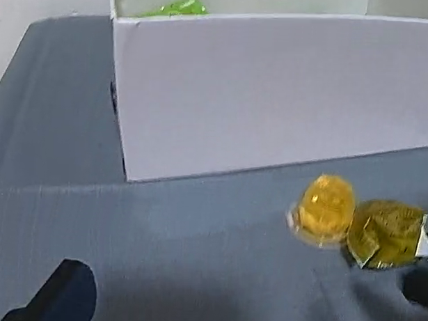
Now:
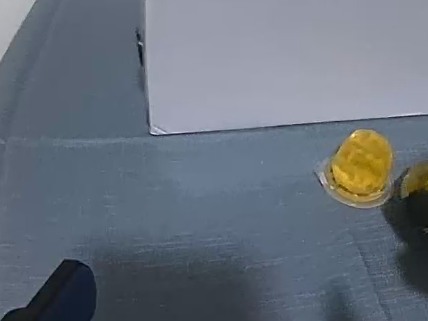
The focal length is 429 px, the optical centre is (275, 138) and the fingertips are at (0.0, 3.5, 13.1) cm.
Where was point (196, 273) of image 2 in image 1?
[174, 307]
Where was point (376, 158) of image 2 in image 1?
[340, 200]
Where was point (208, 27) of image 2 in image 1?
[174, 84]
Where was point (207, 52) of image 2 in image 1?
[174, 107]
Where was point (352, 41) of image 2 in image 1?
[313, 90]
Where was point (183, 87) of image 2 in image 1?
[157, 135]
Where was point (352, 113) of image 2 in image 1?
[320, 153]
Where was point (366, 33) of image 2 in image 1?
[326, 81]
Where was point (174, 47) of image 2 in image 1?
[147, 100]
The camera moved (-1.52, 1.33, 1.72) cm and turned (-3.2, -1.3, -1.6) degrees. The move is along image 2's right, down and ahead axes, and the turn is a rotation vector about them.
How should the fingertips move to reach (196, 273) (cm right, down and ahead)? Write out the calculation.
Match in image 1: (174, 307)
Lens distortion: too large to triangulate
Depth by eye: about 20.2 cm
Right of the camera: about -3.9 cm
Down from the camera: about 6.7 cm
From the fingertips = (right, down, depth) - fingertips = (-3.9, 6.7, 20.2) - (0.0, 3.5, 13.1) = (-3.9, 3.2, 7.1) cm
Would the fingertips close on that exact spot? no
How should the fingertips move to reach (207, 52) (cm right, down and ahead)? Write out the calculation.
Match in image 1: (174, 107)
Lens distortion: small
With the camera's turn undone = (174, 107) rotated by (3.2, 1.3, 1.6) degrees = (185, 80)
Disparity in y = 80 - 52 = 28 px
Pixels from centre = 80 - 138 = -58 px
Depth = (focal length * move down - pixels from centre * move ahead) / disparity = (429 * 1.33 - (-58) * 1.72) / 28 = (570.57 - (-99.76)) / 28 = 670.33 / 28 = 23.9 cm
Right of the camera = (x - centre x) * depth / focal length = (207 - 275) * 23.9 / 429 = -3.8 cm
Down from the camera = (y - centre y) * depth / focal length = (52 - 138) * 23.9 / 429 = -4.8 cm
From the fingertips = (right, down, depth) - fingertips = (-3.8, -4.8, 23.9) - (0.0, 3.5, 13.1) = (-3.8, -8.3, 10.8) cm
Would the fingertips close on that exact spot? no
